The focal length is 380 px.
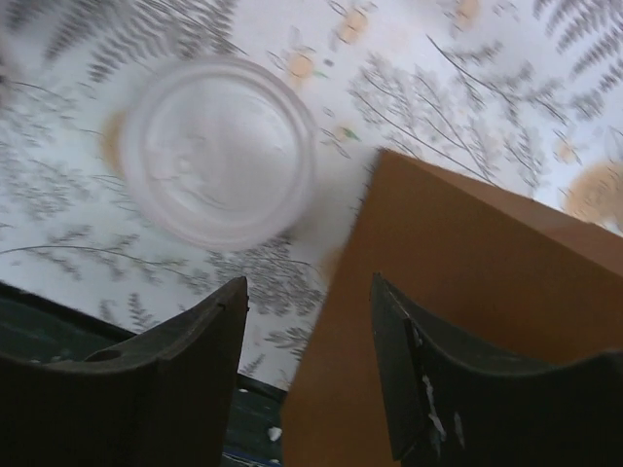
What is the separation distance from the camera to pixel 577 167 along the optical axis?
24.5 cm

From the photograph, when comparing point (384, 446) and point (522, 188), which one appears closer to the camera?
point (384, 446)

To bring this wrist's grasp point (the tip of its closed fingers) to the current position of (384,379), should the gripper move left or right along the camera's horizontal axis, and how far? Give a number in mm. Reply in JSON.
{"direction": "right", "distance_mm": 24}

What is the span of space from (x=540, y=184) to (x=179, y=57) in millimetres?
230

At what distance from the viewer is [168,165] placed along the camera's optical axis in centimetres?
19.1

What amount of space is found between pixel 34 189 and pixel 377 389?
209 mm

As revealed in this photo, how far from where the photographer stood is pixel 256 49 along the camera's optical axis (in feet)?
0.65

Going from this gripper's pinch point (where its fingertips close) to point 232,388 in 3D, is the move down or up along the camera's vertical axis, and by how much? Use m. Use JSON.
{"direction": "down", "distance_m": 0.029}

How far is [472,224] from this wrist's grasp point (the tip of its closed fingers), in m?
0.07

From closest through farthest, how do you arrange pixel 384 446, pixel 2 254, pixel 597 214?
pixel 384 446 < pixel 2 254 < pixel 597 214

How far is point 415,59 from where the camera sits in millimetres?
208

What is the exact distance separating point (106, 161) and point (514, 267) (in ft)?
0.67

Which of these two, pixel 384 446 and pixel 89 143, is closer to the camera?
pixel 384 446

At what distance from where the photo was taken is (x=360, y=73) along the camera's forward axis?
0.21 meters

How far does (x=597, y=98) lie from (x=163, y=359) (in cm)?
27.6

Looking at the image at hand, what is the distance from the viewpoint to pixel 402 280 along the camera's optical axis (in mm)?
173

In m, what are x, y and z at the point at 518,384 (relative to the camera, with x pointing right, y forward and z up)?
(0.024, 0.044, -0.017)

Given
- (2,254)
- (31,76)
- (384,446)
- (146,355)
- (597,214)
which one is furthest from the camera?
(597,214)

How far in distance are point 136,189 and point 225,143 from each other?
4.9 centimetres

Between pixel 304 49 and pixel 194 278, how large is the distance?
0.15m

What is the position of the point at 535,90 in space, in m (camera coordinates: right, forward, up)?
(0.132, 0.223, 0.086)

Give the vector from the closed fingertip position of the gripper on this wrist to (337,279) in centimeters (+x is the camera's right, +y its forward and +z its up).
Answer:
(1.8, 9.9, -0.8)

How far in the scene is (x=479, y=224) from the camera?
0.14 meters

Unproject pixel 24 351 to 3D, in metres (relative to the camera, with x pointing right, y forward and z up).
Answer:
(-0.190, 0.250, -0.075)

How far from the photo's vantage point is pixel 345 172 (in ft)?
0.75

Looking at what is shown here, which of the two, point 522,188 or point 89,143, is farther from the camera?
point 522,188

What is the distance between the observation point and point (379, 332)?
0.430 ft
